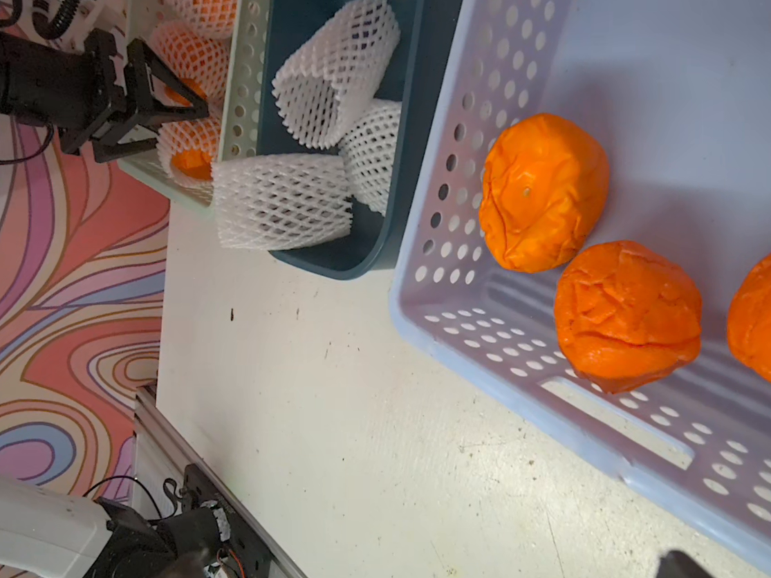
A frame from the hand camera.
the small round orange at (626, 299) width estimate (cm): 6
